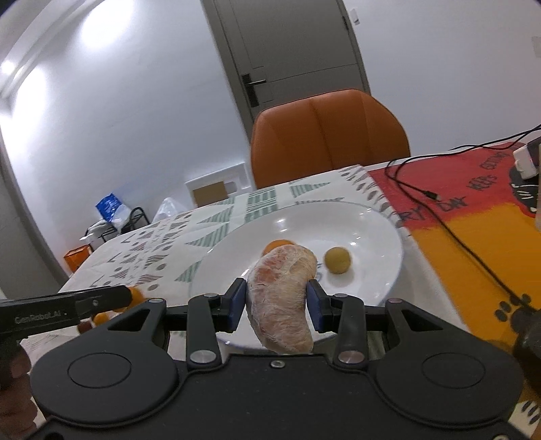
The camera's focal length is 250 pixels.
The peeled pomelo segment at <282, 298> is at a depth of 0.11 m.
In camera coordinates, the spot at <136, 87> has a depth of 1.39 m.
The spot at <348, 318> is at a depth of 0.08 m.
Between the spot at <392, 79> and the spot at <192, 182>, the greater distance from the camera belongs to the spot at <192, 182>.
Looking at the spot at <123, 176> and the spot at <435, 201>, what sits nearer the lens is the spot at <435, 201>.
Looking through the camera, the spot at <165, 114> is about 1.50 m away.
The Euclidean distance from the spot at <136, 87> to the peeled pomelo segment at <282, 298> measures 1.90 m.
